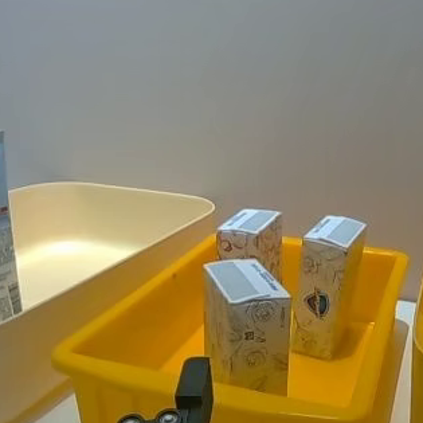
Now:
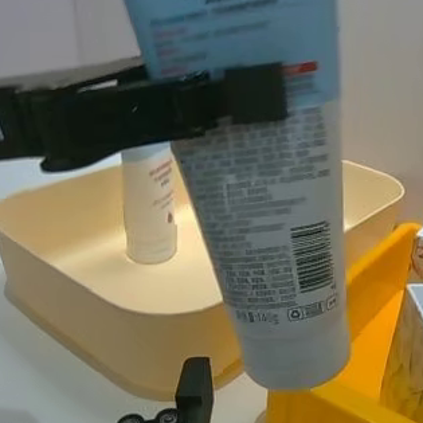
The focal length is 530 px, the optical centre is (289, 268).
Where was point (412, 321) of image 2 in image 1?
[212, 294]
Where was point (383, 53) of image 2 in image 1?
[169, 81]
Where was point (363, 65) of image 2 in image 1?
[153, 95]
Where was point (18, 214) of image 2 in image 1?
out of view
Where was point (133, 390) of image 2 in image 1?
out of view
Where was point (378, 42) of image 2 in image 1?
[162, 72]
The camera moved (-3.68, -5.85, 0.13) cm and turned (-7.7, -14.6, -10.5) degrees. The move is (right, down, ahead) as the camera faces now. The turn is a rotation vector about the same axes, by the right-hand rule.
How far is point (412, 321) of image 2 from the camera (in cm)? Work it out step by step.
In image 1: (212, 294)
Lens distortion: small
With the camera's turn undone = (212, 294) rotated by (7.7, 14.6, 10.5) degrees = (350, 221)
Parallax in y = 221 − 321 = -100 px
Pixels from centre = 221 − 268 = -47 px
Depth = (focal length × move down − pixels from centre × move ahead) ÷ parallax = (530 × (-5.85) − (-47) × 0.13) ÷ (-100) = (-3100.5 − (-6.11)) ÷ (-100) = -3094.39 ÷ (-100) = 30.9 cm
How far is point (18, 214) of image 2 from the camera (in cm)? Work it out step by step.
In image 1: out of view, so can't triangulate
Depth ≈ 46.3 cm
